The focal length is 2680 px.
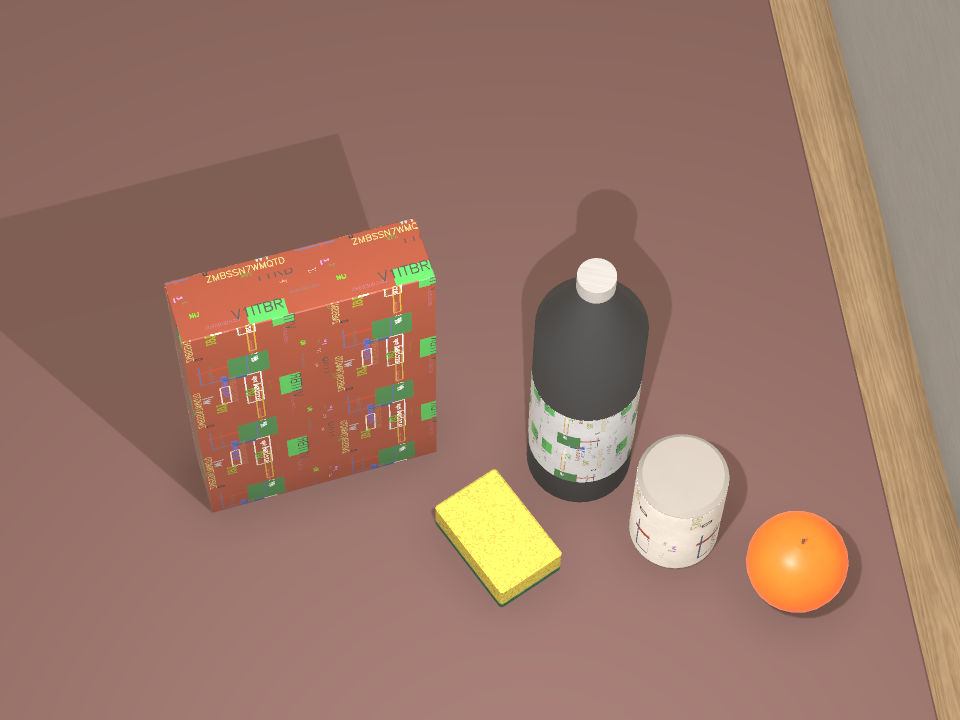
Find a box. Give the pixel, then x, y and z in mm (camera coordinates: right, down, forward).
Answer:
(308, 363), at (-132, 3, 2055)

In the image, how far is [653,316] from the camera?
91.67 inches

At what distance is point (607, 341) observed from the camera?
2.023 m

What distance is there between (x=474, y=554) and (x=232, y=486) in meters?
0.207

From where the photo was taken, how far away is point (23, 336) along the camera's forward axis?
231.2 centimetres

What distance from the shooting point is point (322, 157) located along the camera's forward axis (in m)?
2.399

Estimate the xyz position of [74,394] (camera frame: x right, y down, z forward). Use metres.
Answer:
(-0.347, 0.029, 2.287)

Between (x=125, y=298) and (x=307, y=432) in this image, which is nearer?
(x=307, y=432)

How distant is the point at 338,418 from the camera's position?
2154 mm

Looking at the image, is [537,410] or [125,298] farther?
[125,298]

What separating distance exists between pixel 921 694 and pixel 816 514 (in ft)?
0.579

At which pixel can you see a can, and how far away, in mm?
(678, 500), 2127 mm

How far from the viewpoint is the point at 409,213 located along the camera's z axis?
237.4cm

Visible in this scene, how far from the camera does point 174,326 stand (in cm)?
200.1

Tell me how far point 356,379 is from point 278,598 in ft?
0.714

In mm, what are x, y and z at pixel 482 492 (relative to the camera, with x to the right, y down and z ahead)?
(2, 110, 2213)

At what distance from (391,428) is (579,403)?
0.629ft

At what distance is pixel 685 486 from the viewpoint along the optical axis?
2.133 m
